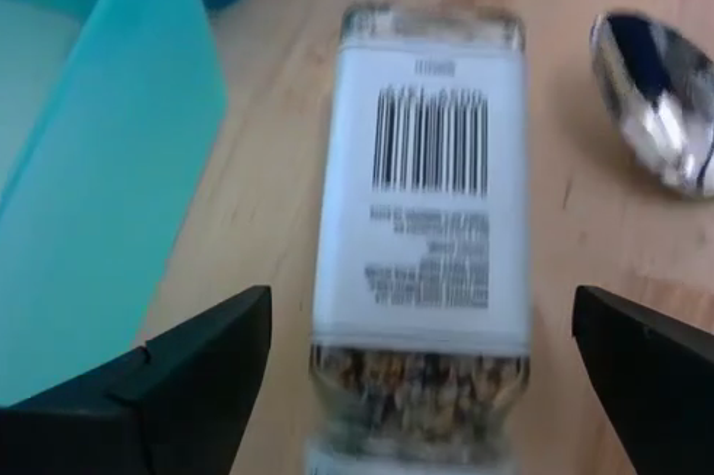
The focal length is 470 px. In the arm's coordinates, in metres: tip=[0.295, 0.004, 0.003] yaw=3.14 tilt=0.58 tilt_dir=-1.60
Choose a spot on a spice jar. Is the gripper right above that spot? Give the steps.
Spice jar: at (420, 205)
Going straight down, the gripper lands at: (426, 304)
Gap right in the image ≈ -0.003 m
Gap up in the image ≈ 0.017 m
Image right, in the arm's axes = (cos(yaw), sin(yaw)) = (cos(3.14), sin(3.14)) = (-1.000, 0.002)
Image up, in the arm's axes = (-sin(yaw), cos(yaw)) = (-0.002, -1.000)
Move = gap right × image right + gap up × image up = -0.003 × (-1.000, 0.002) + 0.017 × (-0.002, -1.000) = (0.003, -0.017) m
Goal = tip + move = (0.295, 0.004) + (0.003, -0.017) = (0.298, -0.013) m
Length of the move = √(0.003² + (-0.017)²) = 0.017 m
Lined up (within 0.02 m)? 0.017 < 0.02, so yes
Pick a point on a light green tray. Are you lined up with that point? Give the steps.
Light green tray: at (45, 205)
Going straight down, the gripper lands at: (426, 304)
Gap right in the image ≈ -0.065 m
Gap up in the image ≈ 0.014 m
Image right, in the arm's axes = (cos(yaw), sin(yaw)) = (cos(3.14), sin(3.14)) = (-1.000, 0.002)
Image up, in the arm's axes = (-sin(yaw), cos(yaw)) = (-0.002, -1.000)
Move = gap right × image right + gap up × image up = -0.065 × (-1.000, 0.002) + 0.014 × (-0.002, -1.000) = (0.065, -0.014) m
Goal = tip + move = (0.295, 0.004) + (0.065, -0.014) = (0.360, -0.010) m
Length of the move = √(0.065² + (-0.014)²) = 0.066 m
Lined up (within 0.02 m)? 0.066 ≥ 0.02, so no
